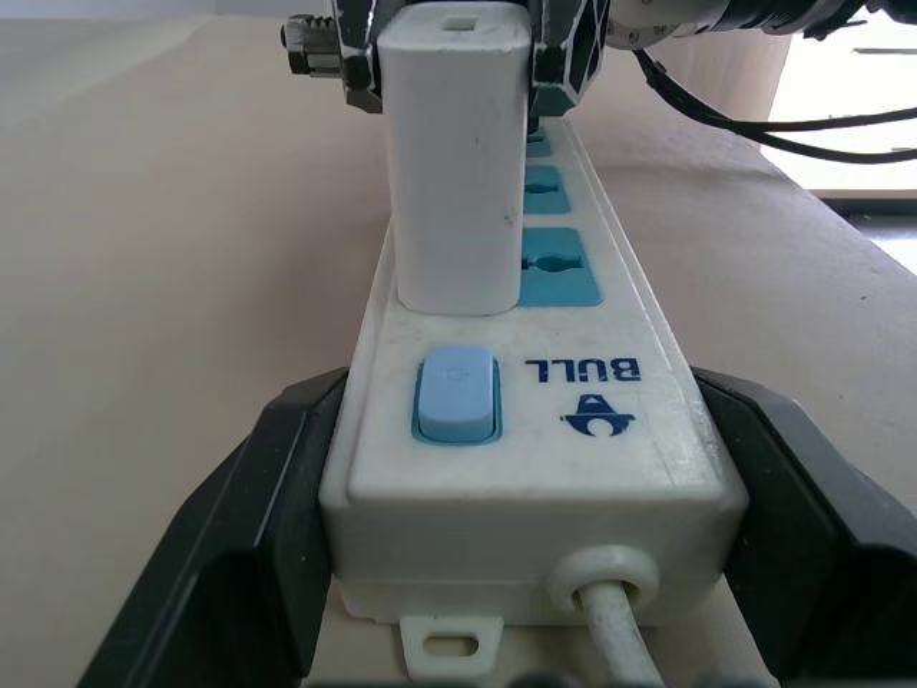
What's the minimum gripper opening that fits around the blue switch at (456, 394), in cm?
1.2 cm
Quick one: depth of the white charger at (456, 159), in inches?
3.4 in
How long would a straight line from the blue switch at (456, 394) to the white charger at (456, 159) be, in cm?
3.6 cm
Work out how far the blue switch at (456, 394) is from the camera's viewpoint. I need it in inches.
3.2 in
